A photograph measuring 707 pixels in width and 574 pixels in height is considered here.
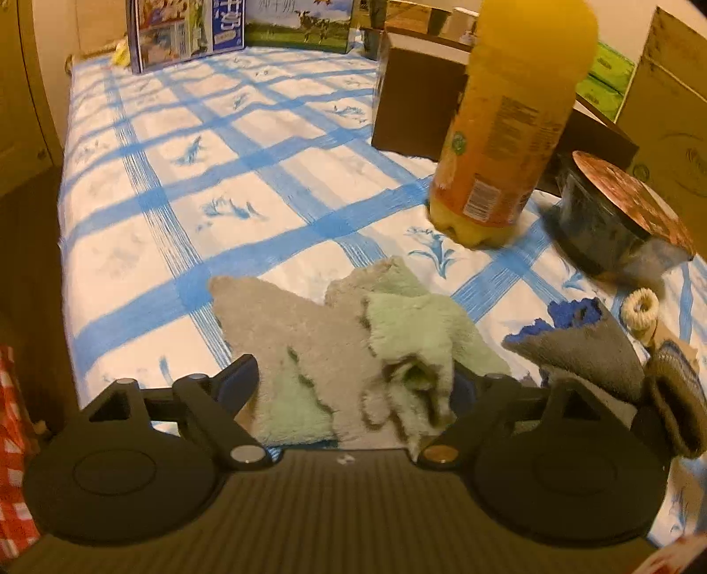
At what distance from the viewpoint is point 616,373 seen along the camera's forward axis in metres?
0.164

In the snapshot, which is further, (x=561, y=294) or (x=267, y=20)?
(x=267, y=20)

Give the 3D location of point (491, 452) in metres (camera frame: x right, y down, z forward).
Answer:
(0.029, 0.035, 0.055)

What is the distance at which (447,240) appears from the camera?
10.32 inches

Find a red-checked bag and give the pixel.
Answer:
(13, 441)

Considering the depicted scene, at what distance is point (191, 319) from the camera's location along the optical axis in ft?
0.600

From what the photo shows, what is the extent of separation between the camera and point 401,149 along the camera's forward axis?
0.340m

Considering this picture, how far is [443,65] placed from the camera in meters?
0.257

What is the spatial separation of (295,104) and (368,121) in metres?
0.105

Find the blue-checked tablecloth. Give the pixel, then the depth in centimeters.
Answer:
[176,176], 27.0 centimeters

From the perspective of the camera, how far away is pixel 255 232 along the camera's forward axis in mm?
235

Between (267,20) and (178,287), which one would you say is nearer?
(178,287)

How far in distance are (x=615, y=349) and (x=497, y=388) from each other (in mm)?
179

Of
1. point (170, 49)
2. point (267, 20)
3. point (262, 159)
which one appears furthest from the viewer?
point (267, 20)

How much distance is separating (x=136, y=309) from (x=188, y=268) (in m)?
0.046

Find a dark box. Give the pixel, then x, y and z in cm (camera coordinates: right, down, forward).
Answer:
[415,105], at (7.1, -17.7, 29.6)

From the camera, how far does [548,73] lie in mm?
149

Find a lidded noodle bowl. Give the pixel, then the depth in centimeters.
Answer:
[619,212], 19.4 centimeters

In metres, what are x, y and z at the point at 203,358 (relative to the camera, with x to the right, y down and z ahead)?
(-0.079, 0.044, 0.169)

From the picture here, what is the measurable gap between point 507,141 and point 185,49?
72.3cm

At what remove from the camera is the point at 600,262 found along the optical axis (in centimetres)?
24.4

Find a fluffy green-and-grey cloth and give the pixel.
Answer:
(332, 345)

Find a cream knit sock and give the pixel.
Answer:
(640, 309)
